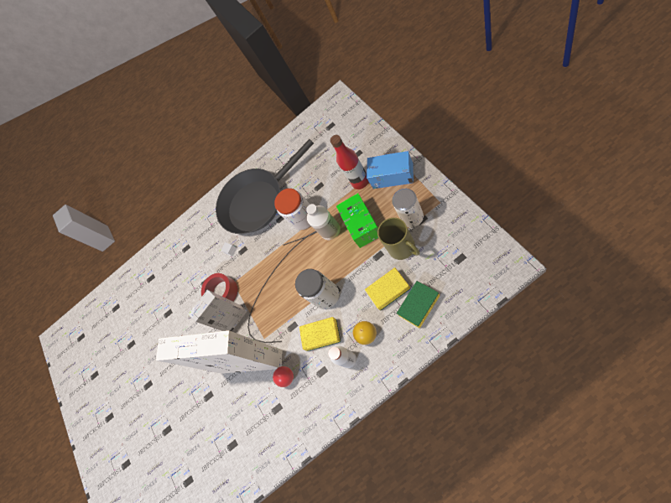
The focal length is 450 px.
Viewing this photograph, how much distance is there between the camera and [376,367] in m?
1.196

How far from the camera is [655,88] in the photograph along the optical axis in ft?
6.378

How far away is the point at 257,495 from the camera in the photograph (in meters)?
1.184

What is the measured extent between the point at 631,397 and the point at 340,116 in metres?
1.411

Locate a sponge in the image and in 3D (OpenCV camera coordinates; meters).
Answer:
[418,304], at (0.217, 0.140, 1.186)

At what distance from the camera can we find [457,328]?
1.161 meters

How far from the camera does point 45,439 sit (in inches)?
93.83

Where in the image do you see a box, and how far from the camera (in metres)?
[217, 312], 1.281 metres

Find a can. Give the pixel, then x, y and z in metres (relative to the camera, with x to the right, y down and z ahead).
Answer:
(408, 207), at (0.191, -0.116, 1.193)

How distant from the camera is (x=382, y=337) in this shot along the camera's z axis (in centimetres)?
121.8

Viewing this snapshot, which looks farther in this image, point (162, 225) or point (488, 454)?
point (162, 225)

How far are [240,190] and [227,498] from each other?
0.941m

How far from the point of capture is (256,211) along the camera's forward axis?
1.508 m

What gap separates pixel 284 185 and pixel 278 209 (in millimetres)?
207

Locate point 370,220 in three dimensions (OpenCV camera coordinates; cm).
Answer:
(9.9, -8.9, 128.2)

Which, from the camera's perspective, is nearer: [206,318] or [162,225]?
[206,318]

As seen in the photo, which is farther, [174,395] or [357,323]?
[174,395]

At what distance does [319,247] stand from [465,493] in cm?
107.6

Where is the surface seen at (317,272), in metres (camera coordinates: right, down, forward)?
(-0.048, 0.054, 1.198)

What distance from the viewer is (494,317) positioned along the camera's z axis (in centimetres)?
183.9
